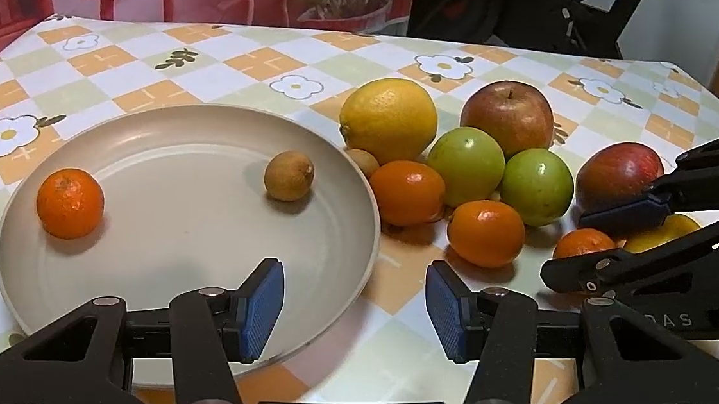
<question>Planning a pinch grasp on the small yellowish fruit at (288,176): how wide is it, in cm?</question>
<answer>about 2.7 cm</answer>
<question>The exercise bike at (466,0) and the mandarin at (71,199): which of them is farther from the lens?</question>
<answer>the exercise bike</answer>
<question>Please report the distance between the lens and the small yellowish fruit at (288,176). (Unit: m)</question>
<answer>about 0.254 m</answer>
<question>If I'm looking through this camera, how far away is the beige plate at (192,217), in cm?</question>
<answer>about 24.9 cm</answer>
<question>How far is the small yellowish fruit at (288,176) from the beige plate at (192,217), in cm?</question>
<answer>about 5.7 cm</answer>
